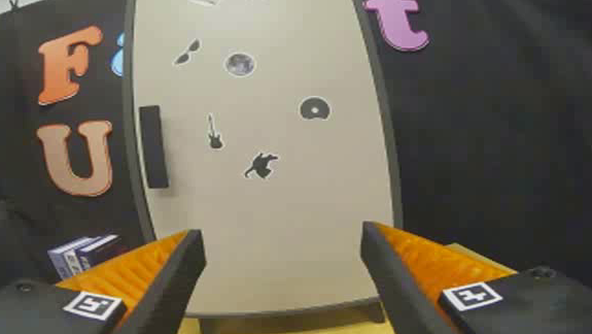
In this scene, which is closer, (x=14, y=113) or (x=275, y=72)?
(x=275, y=72)

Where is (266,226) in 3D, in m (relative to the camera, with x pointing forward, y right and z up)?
(0.489, -0.043, -0.101)

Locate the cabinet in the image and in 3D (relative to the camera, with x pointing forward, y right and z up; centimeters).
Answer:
[270, 145], at (48.5, -3.7, 3.4)

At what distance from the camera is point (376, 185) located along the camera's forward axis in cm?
49.2

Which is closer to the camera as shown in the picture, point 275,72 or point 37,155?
point 275,72

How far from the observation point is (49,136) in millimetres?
920

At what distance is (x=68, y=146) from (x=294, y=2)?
894mm

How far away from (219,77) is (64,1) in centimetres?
116.5

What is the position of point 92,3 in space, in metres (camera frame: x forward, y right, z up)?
(0.991, -0.800, 0.700)

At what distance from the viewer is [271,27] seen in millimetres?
485

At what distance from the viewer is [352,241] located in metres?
0.49

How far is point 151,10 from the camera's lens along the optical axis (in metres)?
0.47

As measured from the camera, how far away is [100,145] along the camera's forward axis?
0.92 m

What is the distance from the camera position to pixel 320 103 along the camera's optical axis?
1.606 ft

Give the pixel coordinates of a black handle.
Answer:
[153, 146]

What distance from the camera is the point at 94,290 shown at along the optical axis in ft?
0.30

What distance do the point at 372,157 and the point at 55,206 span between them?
1.04 metres

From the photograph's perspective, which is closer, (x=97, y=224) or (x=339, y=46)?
(x=339, y=46)

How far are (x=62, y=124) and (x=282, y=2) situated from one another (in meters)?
0.90
